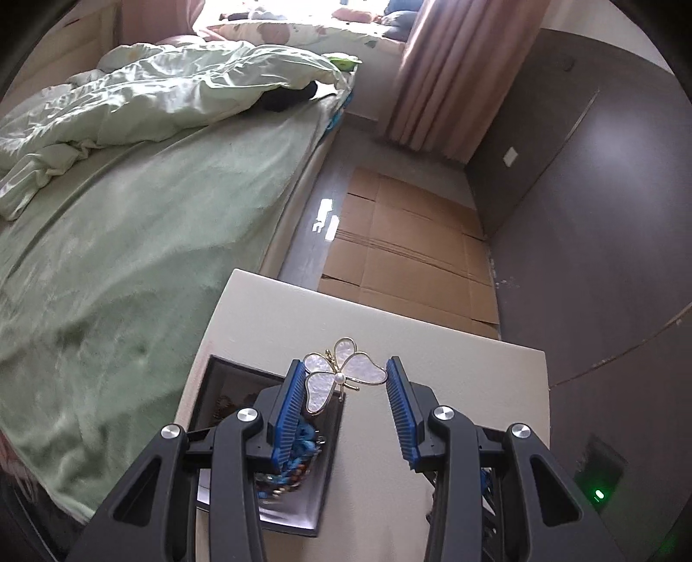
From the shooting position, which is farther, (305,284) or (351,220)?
(351,220)

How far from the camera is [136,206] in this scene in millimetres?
287

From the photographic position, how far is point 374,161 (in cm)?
126.7

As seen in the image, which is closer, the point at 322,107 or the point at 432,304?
the point at 322,107

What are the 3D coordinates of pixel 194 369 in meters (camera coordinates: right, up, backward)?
(-0.142, -0.069, -0.216)

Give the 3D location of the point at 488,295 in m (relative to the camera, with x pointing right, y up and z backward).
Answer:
(0.575, 0.004, -0.965)

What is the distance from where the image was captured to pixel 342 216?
998 millimetres

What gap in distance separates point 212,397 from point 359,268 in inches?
29.45

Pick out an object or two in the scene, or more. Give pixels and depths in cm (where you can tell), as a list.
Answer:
- butterfly brooch (342, 374): 13.0 cm
- bed (130, 260): 24.4 cm
- dark wall panel (606, 216)
- cream table (454, 368): 28.0 cm
- open black jewelry box (225, 389): 19.8 cm

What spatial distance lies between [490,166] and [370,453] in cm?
146.7

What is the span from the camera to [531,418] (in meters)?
0.26

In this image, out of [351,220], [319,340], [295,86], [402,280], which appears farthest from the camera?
[351,220]

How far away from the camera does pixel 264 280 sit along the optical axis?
11.01 inches

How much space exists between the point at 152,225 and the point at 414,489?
17.22 inches

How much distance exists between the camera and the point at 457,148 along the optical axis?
1.31 m

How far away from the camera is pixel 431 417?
0.246 feet

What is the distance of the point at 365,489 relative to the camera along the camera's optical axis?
197 mm

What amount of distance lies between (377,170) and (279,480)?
52.49 inches
